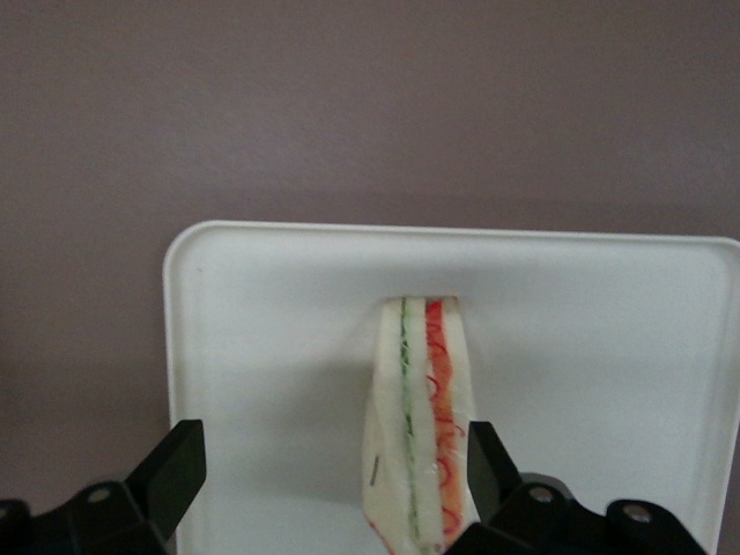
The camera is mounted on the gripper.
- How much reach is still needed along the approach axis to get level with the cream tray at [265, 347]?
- 12.8 centimetres
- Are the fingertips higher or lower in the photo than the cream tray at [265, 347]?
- lower
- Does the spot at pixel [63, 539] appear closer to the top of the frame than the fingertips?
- no
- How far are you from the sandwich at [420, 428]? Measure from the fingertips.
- 8.3 centimetres
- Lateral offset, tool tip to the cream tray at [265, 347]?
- 5.7 centimetres left
